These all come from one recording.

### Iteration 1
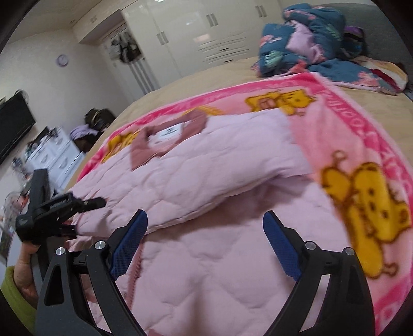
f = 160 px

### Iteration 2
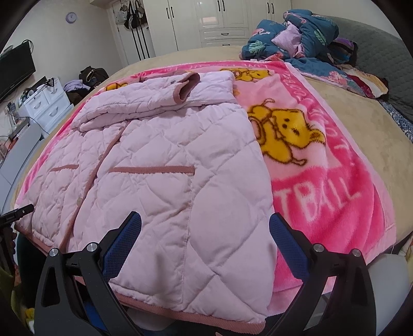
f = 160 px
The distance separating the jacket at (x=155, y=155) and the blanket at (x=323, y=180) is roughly 249 millimetres.
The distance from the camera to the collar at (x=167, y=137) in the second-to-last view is 430 millimetres.
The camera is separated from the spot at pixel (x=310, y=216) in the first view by 145 millimetres.
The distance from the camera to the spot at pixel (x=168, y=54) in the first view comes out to 1967 millimetres.
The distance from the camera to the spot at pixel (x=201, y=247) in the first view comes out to 175 millimetres.
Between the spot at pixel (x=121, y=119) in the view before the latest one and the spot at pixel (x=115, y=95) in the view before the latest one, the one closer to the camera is the spot at pixel (x=121, y=119) in the view before the latest one.
